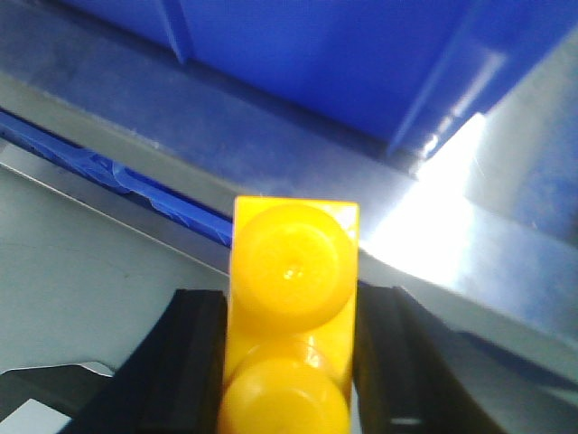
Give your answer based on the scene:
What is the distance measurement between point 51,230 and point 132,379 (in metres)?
1.13

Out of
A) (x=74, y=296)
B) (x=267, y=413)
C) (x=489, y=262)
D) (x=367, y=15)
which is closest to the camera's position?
(x=267, y=413)

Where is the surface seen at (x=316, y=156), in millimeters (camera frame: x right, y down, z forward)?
(12, -20, 191)

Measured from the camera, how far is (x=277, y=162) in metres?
0.19

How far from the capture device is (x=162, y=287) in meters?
1.05

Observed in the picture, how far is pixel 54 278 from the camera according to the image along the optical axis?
1.05 m

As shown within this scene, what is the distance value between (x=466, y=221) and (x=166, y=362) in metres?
0.14

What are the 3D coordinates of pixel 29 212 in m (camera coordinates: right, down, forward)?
(-0.623, 0.020, 1.087)

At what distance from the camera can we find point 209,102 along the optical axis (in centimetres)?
19.6

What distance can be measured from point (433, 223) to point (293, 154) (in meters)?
0.07

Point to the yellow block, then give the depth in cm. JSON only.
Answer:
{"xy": [293, 308], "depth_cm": 9.2}

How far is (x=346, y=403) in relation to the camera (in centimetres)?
9.9

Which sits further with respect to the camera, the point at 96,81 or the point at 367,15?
the point at 96,81

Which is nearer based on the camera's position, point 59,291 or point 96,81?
point 96,81

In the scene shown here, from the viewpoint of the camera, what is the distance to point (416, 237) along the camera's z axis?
0.18 meters

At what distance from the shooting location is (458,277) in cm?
17.8

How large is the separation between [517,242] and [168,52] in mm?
170

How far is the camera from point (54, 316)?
3.378 ft
